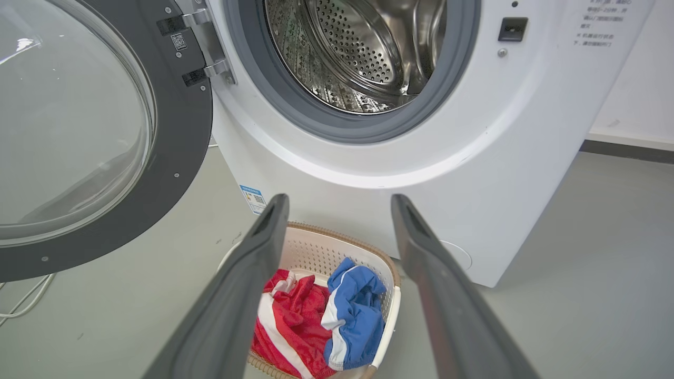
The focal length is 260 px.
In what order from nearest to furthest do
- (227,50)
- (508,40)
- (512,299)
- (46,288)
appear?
(508,40)
(227,50)
(512,299)
(46,288)

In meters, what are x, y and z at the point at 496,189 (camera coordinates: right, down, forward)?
(0.226, 0.002, 0.359)

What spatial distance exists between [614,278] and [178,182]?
891 millimetres

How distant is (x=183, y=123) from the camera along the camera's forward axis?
16.48 inches

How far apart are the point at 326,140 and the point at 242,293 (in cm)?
40.4

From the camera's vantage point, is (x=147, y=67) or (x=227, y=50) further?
(x=227, y=50)

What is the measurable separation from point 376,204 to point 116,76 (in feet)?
1.428

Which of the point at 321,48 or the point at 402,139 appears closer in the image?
the point at 402,139

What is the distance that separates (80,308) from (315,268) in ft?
2.002

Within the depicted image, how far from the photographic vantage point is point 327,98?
0.509 m

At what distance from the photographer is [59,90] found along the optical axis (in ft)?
1.012

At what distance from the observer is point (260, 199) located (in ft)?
2.198

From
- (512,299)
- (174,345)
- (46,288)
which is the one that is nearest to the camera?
(174,345)

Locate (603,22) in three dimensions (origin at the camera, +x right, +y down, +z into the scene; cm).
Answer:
(23.0, -14.1, 20.5)

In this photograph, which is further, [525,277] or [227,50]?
[525,277]

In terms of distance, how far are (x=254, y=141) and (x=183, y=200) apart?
53.4cm

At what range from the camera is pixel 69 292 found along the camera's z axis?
67.4 centimetres

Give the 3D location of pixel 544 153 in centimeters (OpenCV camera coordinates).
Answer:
(24.8, -4.0, 29.9)

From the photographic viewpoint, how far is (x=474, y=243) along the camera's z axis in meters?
0.449

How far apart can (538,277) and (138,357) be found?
0.866 metres

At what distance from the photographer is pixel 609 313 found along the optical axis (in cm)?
47.4

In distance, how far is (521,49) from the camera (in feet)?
0.846

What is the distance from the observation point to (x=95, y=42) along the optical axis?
31.0cm
